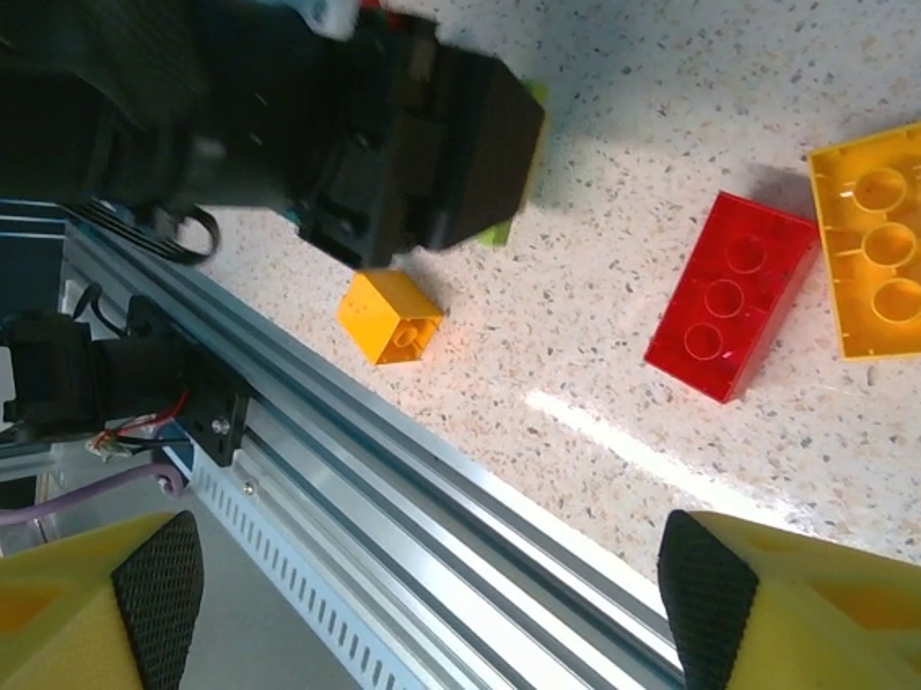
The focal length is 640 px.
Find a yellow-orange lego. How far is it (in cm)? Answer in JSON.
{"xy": [876, 184], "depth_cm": 18.1}
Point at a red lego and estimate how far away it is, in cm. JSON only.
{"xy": [752, 257], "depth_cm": 20.2}
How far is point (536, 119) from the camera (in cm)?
20.4
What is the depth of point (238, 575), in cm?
47.8
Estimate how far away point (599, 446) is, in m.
0.266
